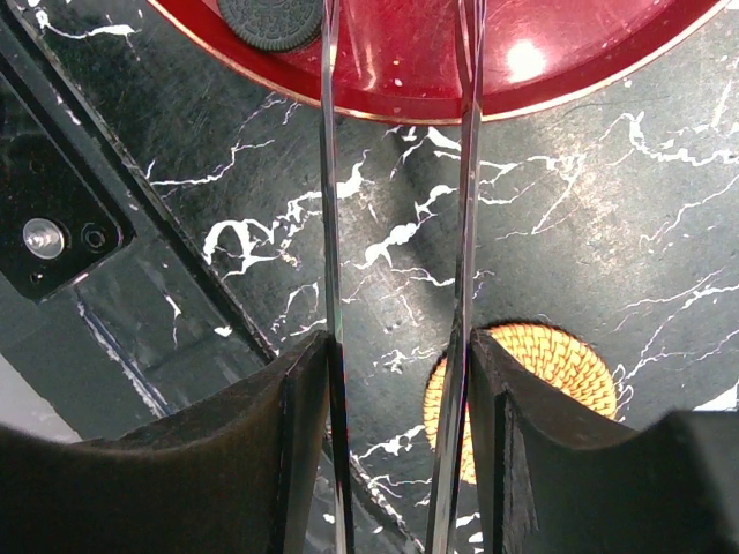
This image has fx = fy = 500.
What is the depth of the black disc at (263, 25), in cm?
20.0
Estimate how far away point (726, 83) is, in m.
0.208
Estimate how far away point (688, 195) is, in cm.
22.4
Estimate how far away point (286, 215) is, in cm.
23.6
